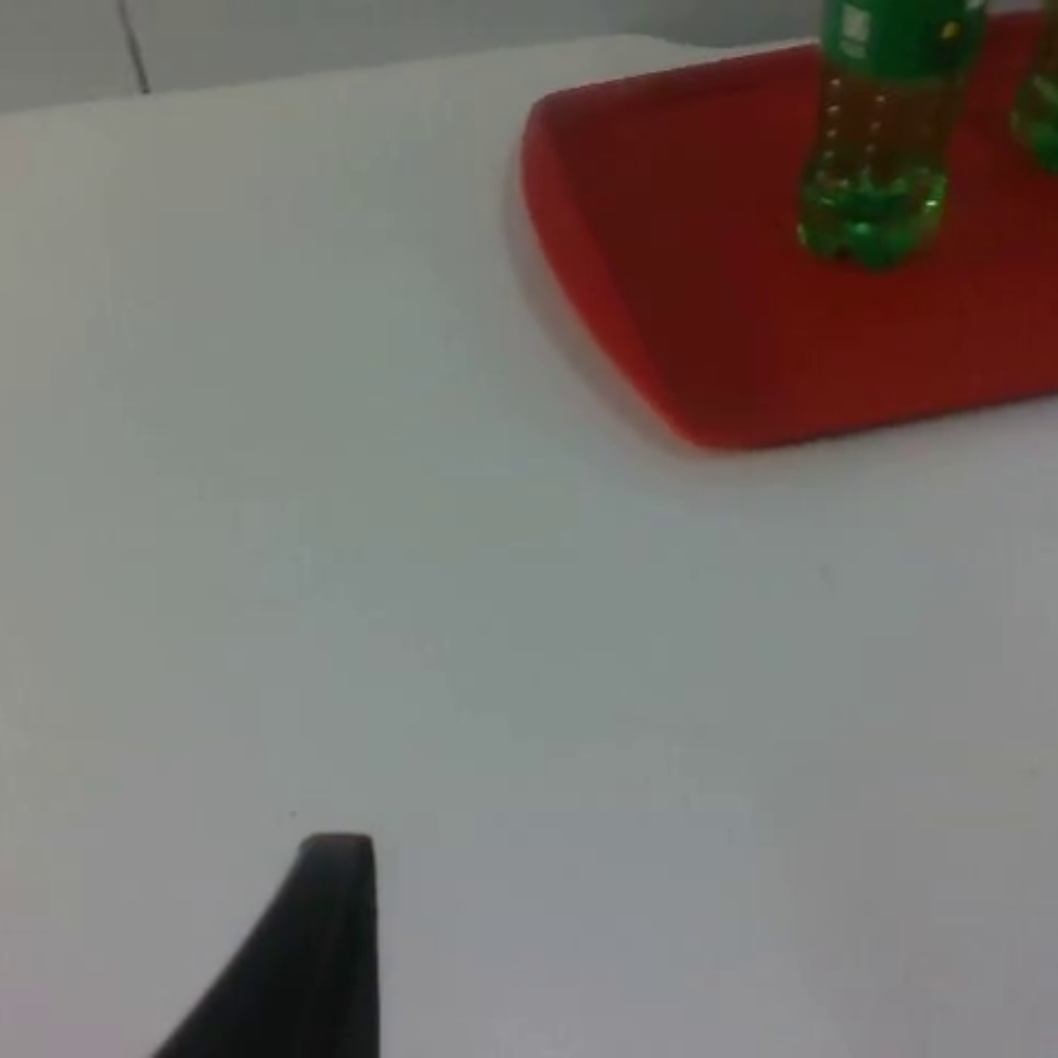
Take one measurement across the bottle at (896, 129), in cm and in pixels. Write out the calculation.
Actual span ~ 5.2 cm
Edge pixels: (819, 119), (948, 137)
Apparent span = sqrt((948 - 819)**2 + (137 - 119)**2) = 130 px
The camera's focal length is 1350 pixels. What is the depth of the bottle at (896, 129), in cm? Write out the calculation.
Distance = focal length * actual span / apparent span = 1350 * 5.2 / 130 = 54.0 cm
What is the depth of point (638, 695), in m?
0.469
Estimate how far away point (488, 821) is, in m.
0.441
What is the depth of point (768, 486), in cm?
52.7
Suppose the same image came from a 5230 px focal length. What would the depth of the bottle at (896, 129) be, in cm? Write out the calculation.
Distance = focal length * actual span / apparent span = 5230 * 5.2 / 130 = 209.2 cm
